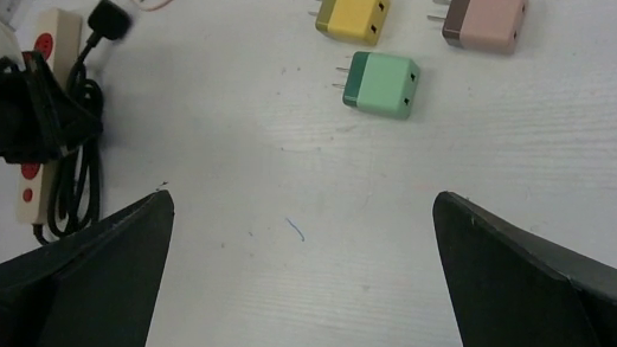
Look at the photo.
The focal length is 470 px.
Would a small leftward step of the gripper, as seen by the wrist camera, shrink its side-to-side gap to the green plug?

No

On a round trip from its current spot to the green plug and back, does the gripper's return leg head left in the camera view?

Yes

